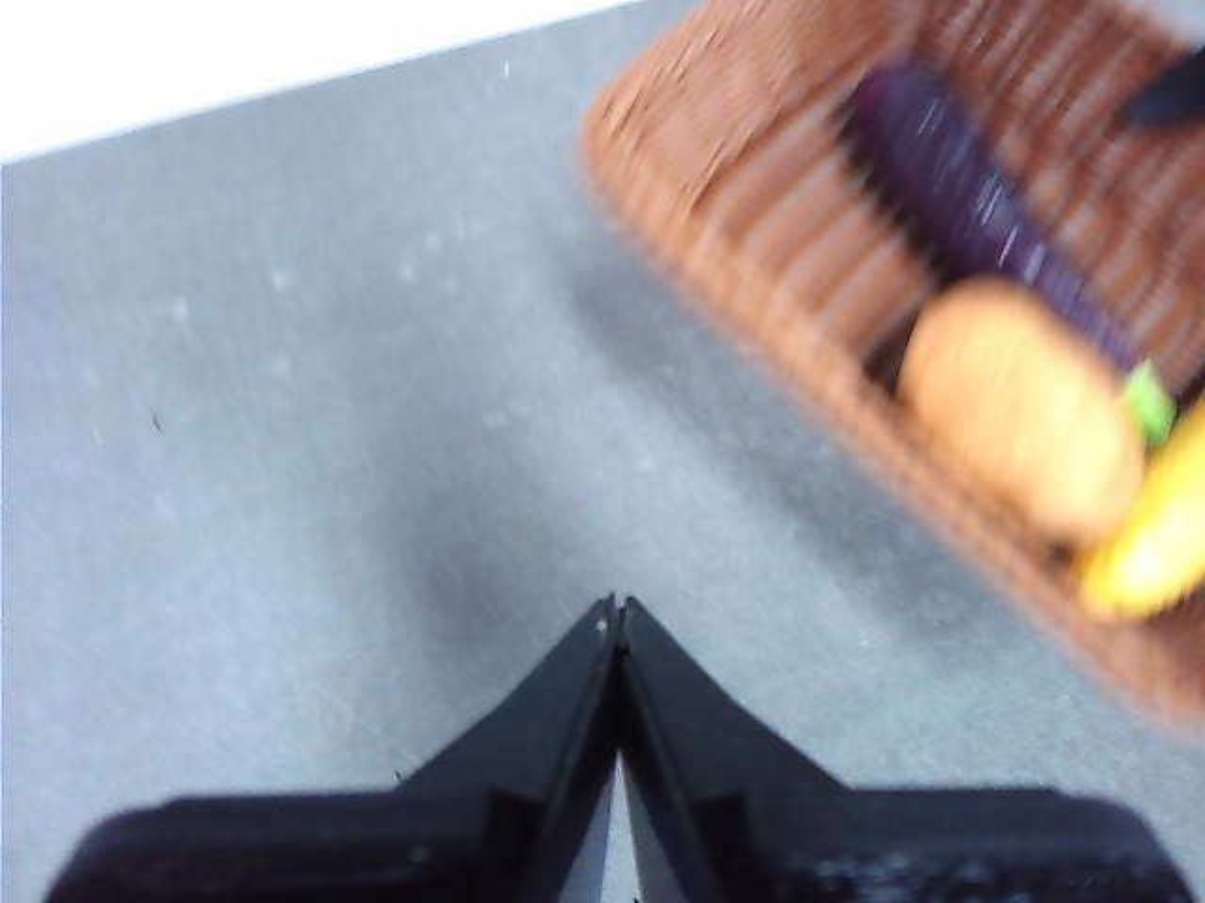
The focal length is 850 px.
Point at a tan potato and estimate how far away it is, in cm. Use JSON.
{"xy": [1010, 390], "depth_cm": 31.8}
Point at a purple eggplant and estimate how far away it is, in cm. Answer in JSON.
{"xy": [934, 168], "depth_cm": 37.7}
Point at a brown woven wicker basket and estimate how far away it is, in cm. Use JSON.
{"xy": [776, 258], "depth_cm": 41.1}
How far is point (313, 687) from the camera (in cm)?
42.9
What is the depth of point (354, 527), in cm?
47.7
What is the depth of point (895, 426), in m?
0.331
